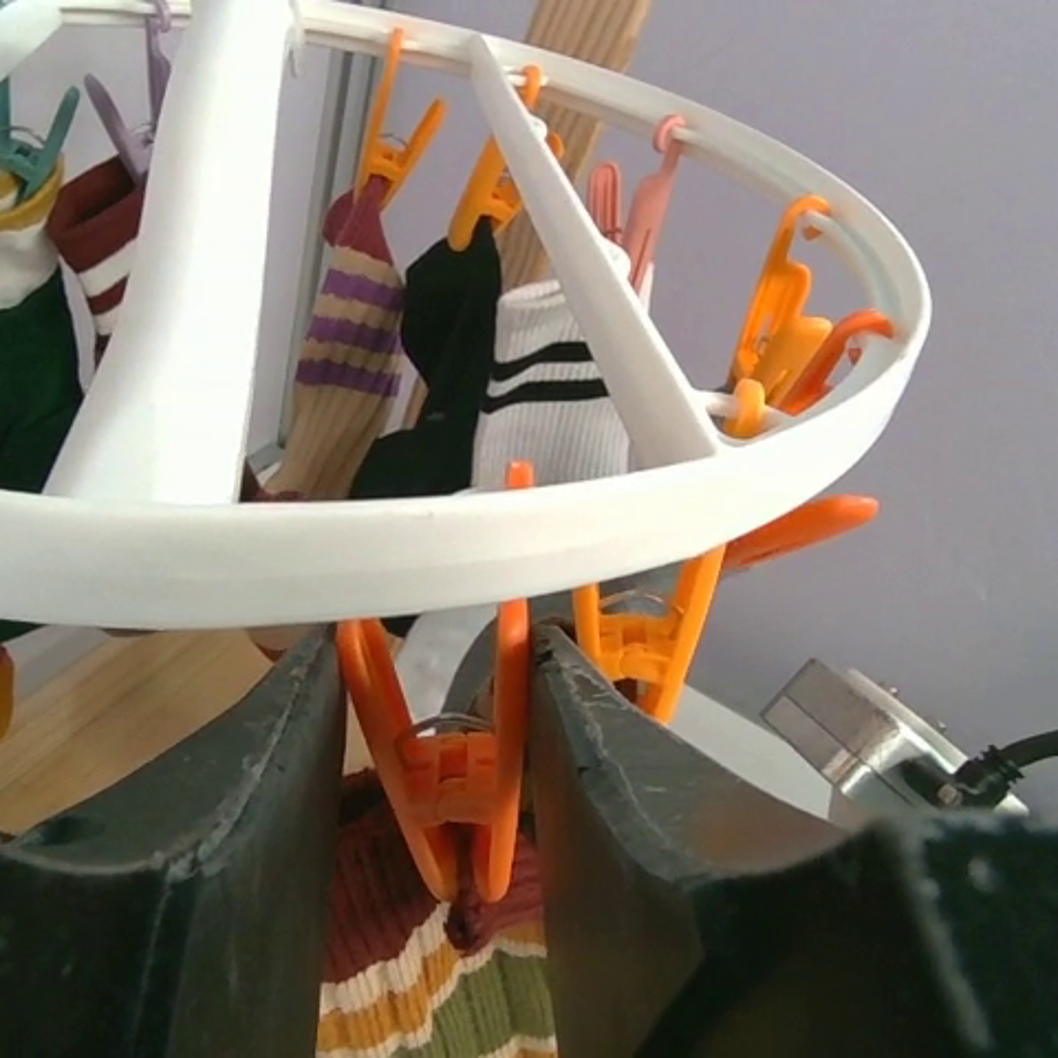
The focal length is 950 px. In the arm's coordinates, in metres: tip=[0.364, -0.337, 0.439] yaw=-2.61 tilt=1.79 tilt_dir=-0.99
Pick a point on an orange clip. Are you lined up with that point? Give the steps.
Orange clip: pixel (444, 772)
Spot straight below the gripper: (388, 812)
Offset right in the picture ≈ 0.005 m
Offset up in the picture ≈ -0.012 m, after correcting for the viewing angle (in raw pixels, the point is above the landing spot)
Picture right, in the arm's axes = (cos(yaw), sin(yaw)) = (cos(-2.61), sin(-2.61)) = (-0.862, -0.507)
Picture up, in the arm's axes = (-sin(yaw), cos(yaw)) = (0.507, -0.862)
Move = offset right × picture right + offset up × picture up = 0.005 × (-0.862, -0.507) + (-0.012) × (0.507, -0.862) = (-0.010, 0.008) m
Goal = tip + move = (0.364, -0.337) + (-0.010, 0.008) = (0.354, -0.329) m
Length of the move = √((-0.010)² + 0.008²) = 0.013 m
Lined up (within 0.02 m)? 0.013 < 0.02, so yes
